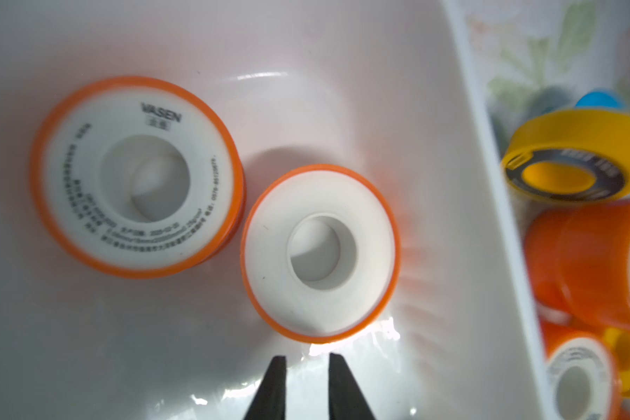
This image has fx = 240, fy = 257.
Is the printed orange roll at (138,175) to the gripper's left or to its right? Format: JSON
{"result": "left"}
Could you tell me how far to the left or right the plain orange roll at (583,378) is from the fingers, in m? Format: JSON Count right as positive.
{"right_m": 0.175}
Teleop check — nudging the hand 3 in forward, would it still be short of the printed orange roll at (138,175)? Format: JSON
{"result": false}
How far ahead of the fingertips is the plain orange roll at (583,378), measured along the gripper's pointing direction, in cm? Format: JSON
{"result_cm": 2.8}
